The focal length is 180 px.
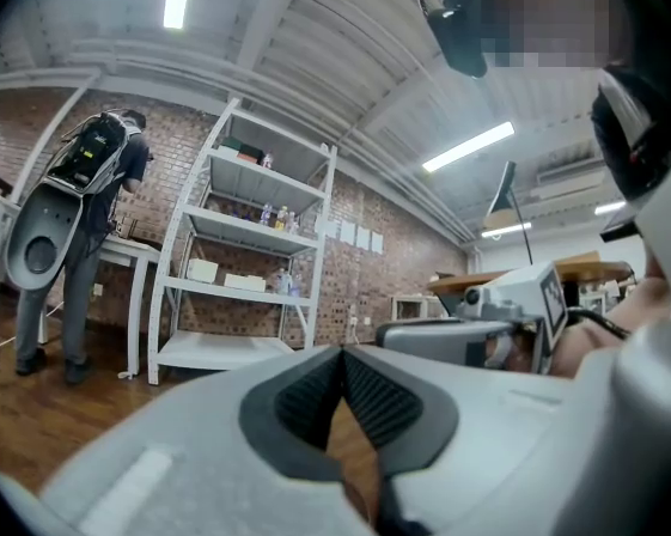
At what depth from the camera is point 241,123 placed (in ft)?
3.559

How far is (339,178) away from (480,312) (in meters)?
2.430

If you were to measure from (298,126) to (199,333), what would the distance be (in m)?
2.623

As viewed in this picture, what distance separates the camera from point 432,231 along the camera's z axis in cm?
354.7

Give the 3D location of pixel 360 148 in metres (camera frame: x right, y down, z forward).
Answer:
(0.331, -1.534, 2.047)

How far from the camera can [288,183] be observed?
1184 mm

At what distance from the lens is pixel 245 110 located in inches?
65.10

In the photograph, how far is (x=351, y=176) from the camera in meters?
2.380

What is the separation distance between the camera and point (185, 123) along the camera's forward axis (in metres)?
1.193

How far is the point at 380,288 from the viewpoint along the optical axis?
2.487 meters

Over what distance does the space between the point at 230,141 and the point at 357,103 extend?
1740 mm

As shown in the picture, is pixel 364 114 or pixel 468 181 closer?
pixel 364 114

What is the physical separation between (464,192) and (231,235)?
4048 mm

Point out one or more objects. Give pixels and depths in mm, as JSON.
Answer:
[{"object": "wall", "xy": [174, 158], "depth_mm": 1166}, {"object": "shelf", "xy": [232, 349], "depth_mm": 1078}]

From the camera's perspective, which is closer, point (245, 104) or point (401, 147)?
point (245, 104)

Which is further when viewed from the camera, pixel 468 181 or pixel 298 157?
pixel 468 181

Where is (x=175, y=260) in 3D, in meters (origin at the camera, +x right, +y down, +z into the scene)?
(-1.319, -0.048, 1.192)

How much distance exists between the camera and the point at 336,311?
2.047 meters
